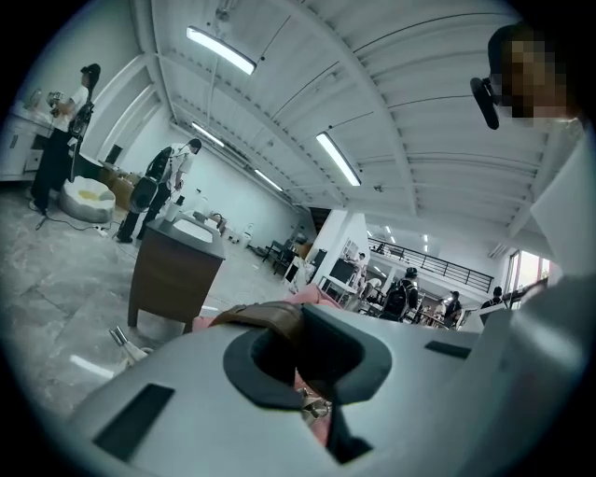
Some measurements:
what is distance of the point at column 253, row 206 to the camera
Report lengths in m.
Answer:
About 4.238 m from the camera.
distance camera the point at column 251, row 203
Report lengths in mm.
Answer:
The depth is 4186 mm.
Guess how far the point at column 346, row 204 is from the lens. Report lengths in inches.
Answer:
About 146.6 in.
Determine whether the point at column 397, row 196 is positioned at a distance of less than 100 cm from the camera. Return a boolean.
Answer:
False
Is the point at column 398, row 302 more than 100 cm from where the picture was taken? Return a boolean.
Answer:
True
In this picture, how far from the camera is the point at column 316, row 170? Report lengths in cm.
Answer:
Its depth is about 301.9 cm.
